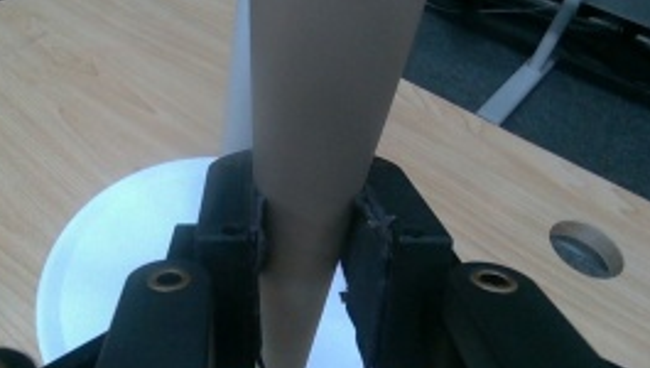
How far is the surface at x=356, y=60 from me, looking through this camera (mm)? 68
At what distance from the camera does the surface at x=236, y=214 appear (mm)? 80
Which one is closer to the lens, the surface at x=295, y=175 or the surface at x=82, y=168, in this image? surface at x=295, y=175
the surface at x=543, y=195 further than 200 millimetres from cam yes
